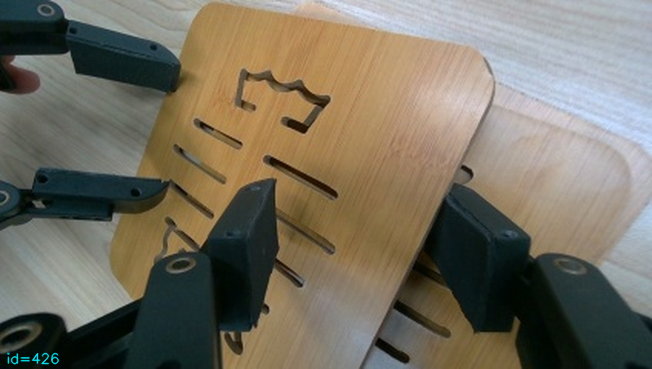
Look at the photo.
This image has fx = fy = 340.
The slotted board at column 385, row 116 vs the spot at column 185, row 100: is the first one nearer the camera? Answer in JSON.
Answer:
{"estimate": true}
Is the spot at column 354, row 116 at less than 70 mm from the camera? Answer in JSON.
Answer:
{"estimate": false}
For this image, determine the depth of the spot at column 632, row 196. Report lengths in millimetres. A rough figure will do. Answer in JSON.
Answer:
{"estimate_mm": 92}
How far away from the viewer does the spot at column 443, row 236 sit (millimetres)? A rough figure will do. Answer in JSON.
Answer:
{"estimate_mm": 82}
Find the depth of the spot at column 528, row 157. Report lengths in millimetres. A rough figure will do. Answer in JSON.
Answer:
{"estimate_mm": 101}
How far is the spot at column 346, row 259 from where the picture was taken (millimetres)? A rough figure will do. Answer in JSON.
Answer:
{"estimate_mm": 90}
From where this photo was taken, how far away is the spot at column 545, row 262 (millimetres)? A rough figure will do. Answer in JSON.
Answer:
{"estimate_mm": 64}
